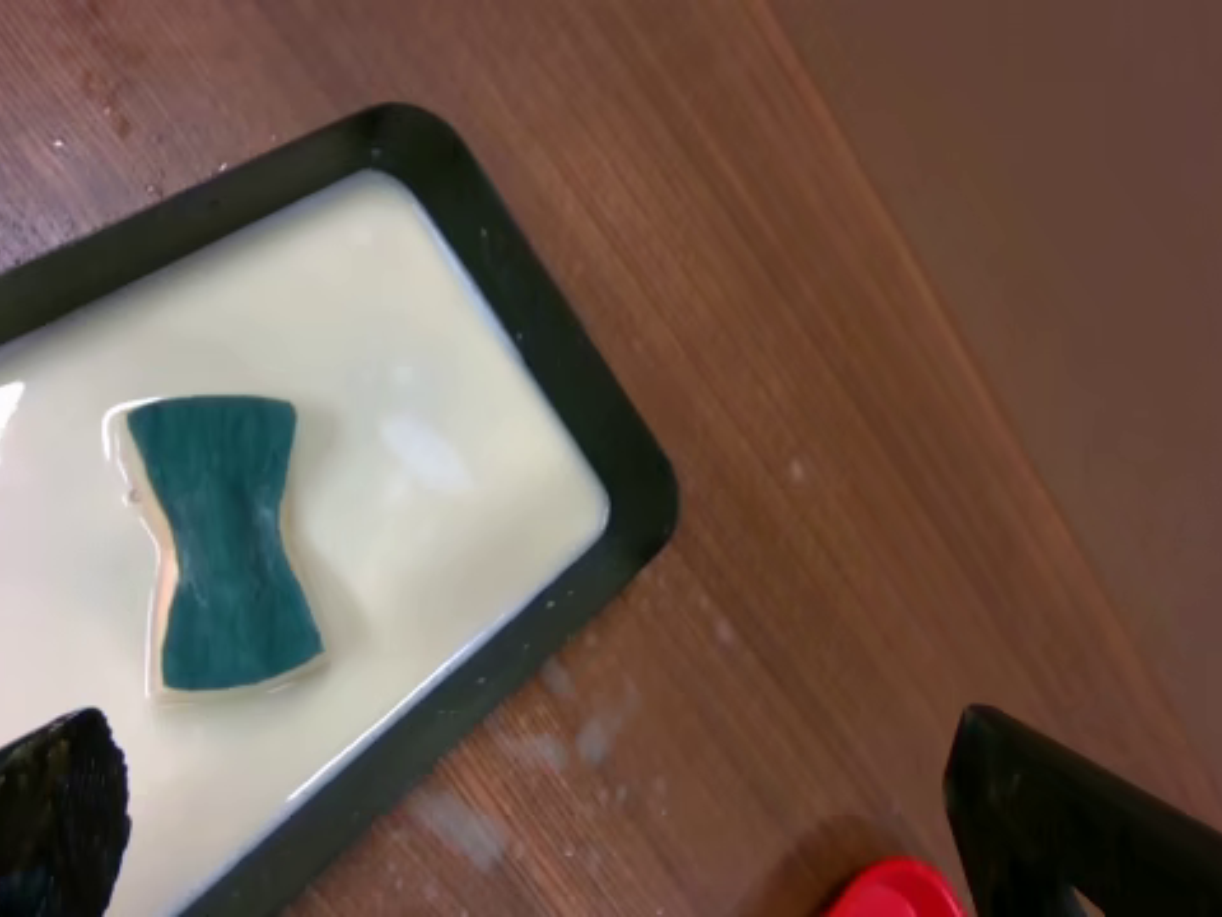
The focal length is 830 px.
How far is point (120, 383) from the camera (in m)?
0.266
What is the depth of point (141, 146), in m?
0.286
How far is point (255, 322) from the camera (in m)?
0.289
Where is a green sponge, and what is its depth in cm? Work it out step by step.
Pixel: (215, 436)
Opposite edges: (207, 399), (248, 684)
Size in pixels = √((248 − 207)² + (684 − 399)²) = 288 px
Real size ≈ 8.5 cm
Distance = focal length × real size / size in pixels = 830 × 8.5 / 288 = 24.5 cm
